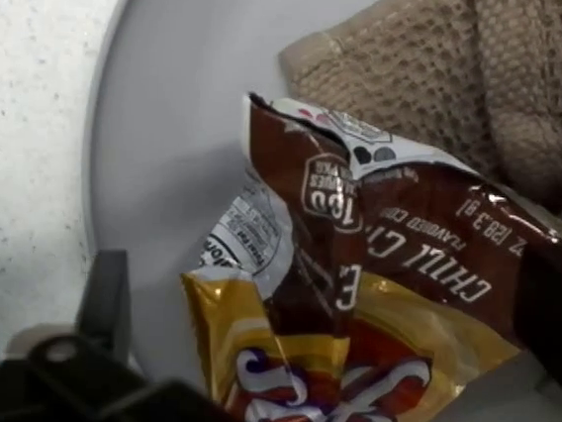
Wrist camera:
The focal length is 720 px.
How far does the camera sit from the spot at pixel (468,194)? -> About 7.8 inches.
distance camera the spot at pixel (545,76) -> About 7.8 inches.
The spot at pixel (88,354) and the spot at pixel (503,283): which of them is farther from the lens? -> The spot at pixel (503,283).
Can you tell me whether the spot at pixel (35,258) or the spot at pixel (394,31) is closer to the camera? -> The spot at pixel (394,31).
